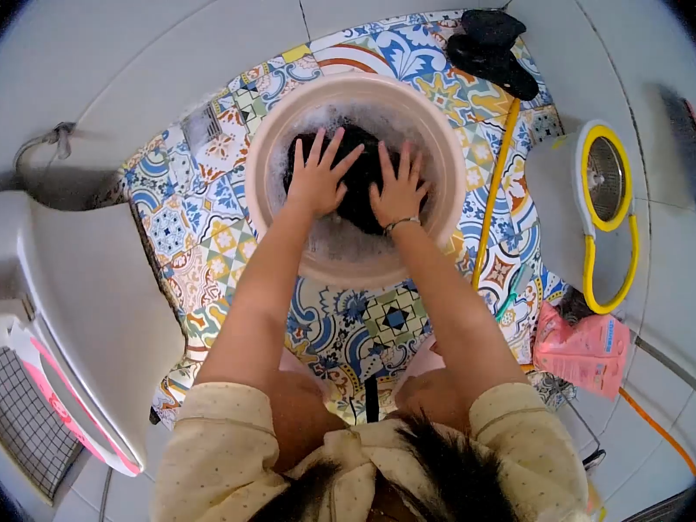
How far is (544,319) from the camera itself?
633mm

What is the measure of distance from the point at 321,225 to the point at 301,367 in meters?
0.39

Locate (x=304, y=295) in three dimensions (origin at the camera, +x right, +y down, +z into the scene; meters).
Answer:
(-0.105, 0.085, 0.646)

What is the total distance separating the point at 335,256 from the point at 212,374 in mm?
354

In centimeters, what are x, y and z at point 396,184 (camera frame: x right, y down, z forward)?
(8.6, -13.5, 45.4)

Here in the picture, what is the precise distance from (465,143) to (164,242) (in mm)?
814

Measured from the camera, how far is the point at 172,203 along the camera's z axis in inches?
22.86

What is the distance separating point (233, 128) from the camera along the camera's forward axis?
1.775 ft

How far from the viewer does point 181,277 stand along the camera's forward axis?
633 mm

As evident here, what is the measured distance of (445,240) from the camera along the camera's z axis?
0.47 m

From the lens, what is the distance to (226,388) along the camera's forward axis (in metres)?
0.20

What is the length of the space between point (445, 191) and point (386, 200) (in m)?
0.12

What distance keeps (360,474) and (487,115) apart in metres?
0.73

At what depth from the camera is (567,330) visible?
57.8cm

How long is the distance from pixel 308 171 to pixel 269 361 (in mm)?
327

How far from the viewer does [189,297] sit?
64.6cm

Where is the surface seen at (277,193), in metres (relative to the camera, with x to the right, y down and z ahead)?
(-0.134, -0.129, 0.489)

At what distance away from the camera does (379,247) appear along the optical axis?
525mm
